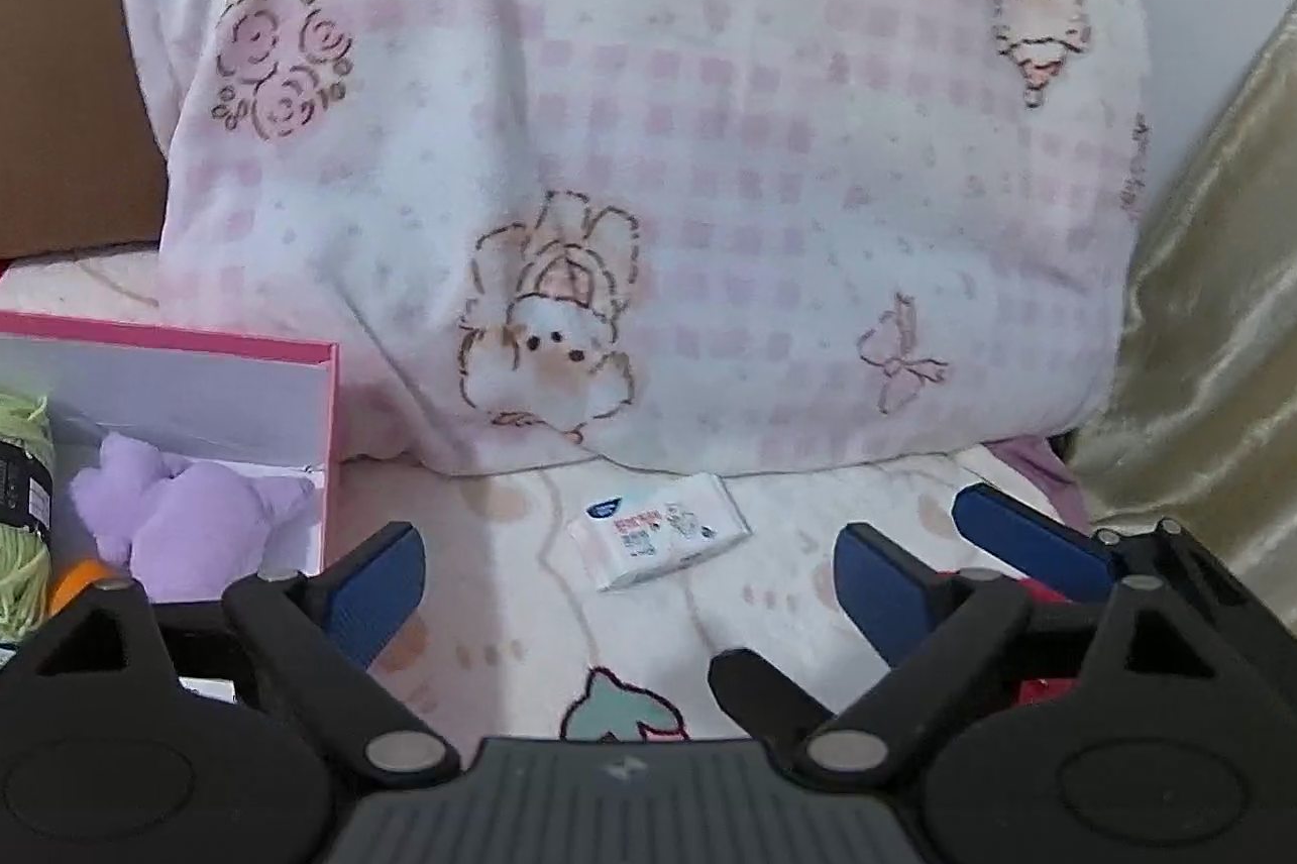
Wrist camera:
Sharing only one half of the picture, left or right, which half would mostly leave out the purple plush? right
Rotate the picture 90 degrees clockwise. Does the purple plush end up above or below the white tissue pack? above
